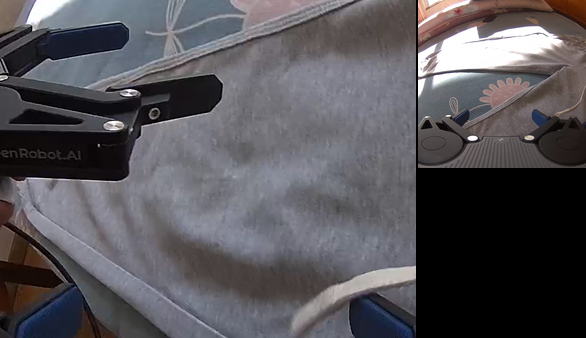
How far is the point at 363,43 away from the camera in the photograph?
213 mm

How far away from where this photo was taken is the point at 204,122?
30.0 cm

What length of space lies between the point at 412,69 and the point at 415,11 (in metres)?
0.03

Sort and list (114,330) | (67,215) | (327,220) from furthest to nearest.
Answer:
(67,215), (114,330), (327,220)

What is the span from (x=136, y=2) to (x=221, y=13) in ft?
0.56

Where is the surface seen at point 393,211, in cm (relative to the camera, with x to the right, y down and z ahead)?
(8.3, 1.9, 17.7)

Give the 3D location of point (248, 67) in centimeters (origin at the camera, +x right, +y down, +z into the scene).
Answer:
(2.7, -6.8, 28.0)

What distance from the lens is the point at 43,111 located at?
0.471 ft

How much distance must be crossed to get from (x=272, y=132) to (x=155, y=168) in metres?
0.12

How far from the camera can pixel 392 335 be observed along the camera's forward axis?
0.10m

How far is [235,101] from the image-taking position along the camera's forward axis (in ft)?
0.93

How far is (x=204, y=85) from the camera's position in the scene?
0.601ft

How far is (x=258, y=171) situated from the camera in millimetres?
251

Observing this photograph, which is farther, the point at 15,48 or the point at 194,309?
the point at 194,309

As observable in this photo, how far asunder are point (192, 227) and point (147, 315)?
0.248 ft

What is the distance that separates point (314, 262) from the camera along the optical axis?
0.20 metres

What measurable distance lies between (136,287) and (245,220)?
0.12m

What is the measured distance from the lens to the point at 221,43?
308 mm

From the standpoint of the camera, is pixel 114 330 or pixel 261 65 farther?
pixel 114 330

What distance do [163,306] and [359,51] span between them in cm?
20.5

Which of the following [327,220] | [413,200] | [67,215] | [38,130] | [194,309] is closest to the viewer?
[38,130]

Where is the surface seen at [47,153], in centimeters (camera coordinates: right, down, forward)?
(-5.4, -0.6, 13.6)
